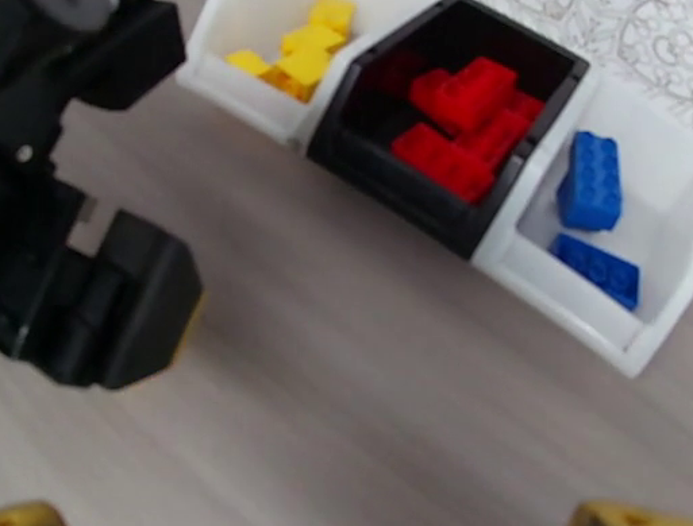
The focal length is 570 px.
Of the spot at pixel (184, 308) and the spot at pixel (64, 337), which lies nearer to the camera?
the spot at pixel (64, 337)

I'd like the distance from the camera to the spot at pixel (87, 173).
~36 centimetres

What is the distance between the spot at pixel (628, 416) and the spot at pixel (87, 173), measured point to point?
~39 centimetres

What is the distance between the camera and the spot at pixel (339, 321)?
~32 centimetres

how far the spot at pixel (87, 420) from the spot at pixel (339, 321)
~15 centimetres

